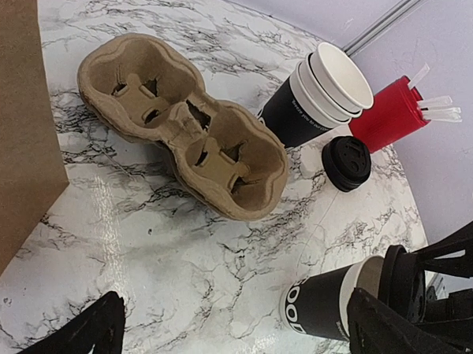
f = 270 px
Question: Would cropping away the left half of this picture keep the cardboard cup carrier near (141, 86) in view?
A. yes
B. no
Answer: B

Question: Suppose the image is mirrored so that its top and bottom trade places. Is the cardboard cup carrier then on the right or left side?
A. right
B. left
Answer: B

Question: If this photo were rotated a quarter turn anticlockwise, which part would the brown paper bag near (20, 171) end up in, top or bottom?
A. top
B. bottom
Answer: B

